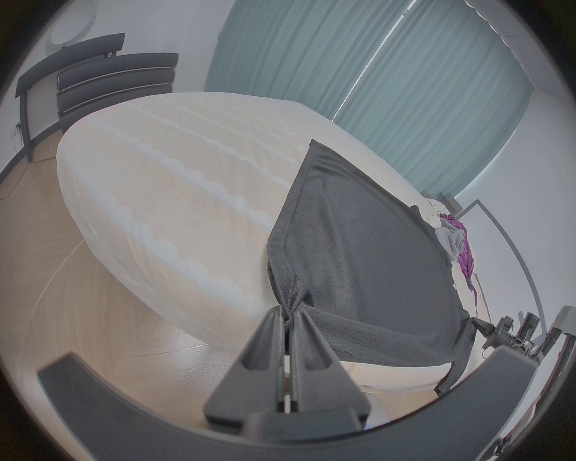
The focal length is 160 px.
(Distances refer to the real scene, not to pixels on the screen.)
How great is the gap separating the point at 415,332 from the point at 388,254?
0.401 feet

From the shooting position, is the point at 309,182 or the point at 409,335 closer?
the point at 409,335

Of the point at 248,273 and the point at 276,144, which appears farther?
the point at 276,144

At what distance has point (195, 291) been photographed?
0.11 meters

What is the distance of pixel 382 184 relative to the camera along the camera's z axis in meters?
0.48

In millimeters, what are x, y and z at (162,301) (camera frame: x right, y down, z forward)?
(-136, 77, 131)

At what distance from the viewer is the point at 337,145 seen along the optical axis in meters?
0.53

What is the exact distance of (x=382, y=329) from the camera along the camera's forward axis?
12.7cm

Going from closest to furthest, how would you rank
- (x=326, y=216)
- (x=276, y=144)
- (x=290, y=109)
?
(x=326, y=216) < (x=276, y=144) < (x=290, y=109)

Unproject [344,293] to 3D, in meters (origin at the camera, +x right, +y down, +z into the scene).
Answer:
(0.053, 0.060, 0.137)

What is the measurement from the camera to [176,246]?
108 millimetres

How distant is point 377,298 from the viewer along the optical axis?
155 millimetres

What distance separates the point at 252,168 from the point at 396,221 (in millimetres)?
327

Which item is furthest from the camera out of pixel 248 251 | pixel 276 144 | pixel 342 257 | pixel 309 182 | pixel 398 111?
pixel 398 111

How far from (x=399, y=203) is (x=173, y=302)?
53.8cm

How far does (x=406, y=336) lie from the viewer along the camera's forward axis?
0.439 feet

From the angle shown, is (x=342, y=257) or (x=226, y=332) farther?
(x=342, y=257)

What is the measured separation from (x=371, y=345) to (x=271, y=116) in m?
0.56

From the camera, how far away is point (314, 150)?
0.32 metres

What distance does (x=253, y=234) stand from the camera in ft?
0.46

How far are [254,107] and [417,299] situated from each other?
623mm

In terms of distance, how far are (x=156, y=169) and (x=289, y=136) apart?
0.30m

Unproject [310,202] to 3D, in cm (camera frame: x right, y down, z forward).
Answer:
(3.0, -3.8, 20.6)
